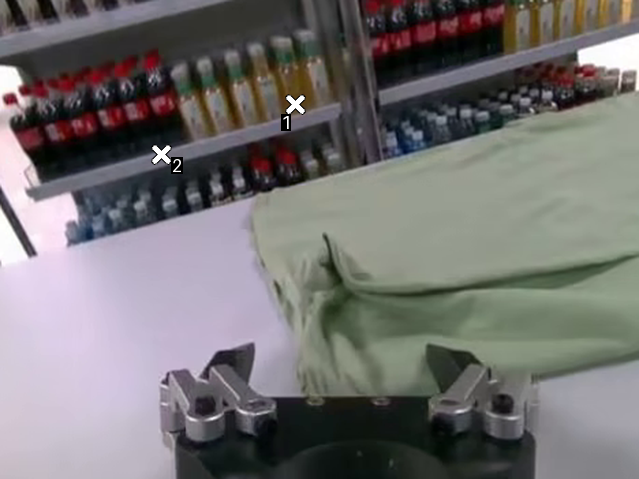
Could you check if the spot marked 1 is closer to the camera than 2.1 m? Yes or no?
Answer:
Yes.
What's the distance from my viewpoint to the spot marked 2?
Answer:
About 1.23 m.
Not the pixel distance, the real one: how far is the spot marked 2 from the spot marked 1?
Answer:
Straight line: 0.40 m.
